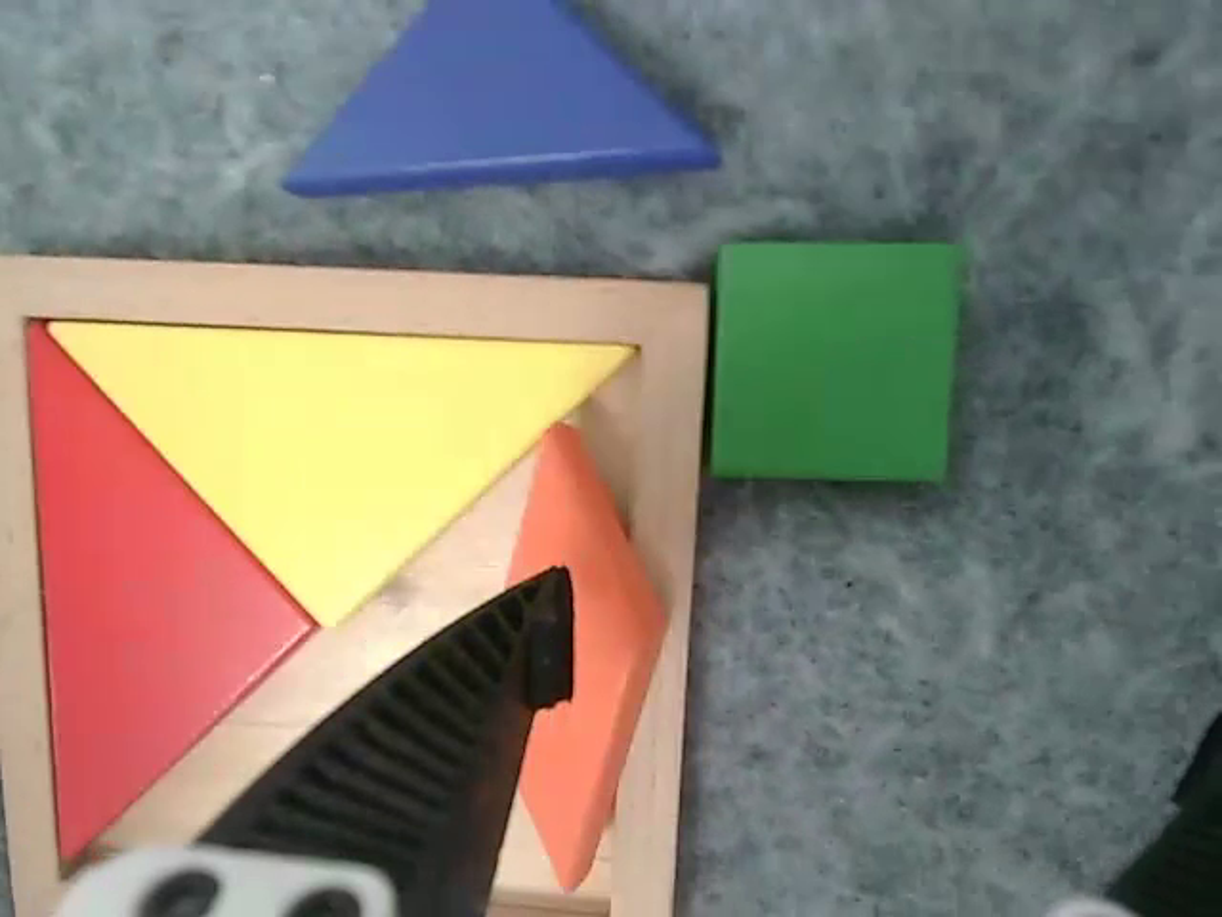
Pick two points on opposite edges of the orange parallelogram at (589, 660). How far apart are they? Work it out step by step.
Physical size: about 7.0 cm
Endpoints: (575, 431), (601, 835)
Size in the image = sqrt((601 - 575)^2 + (835 - 431)^2) = 405 px
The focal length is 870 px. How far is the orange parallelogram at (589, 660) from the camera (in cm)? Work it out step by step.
Depth = focal length * physical size / size in the image = 870 * 7.0 / 405 = 15.0 cm
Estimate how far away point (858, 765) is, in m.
0.150
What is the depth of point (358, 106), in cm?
13.8
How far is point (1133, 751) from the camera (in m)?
0.144
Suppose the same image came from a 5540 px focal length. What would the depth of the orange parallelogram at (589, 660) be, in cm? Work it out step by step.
Depth = focal length * physical size / size in the image = 5540 * 7.0 / 405 = 95.8 cm
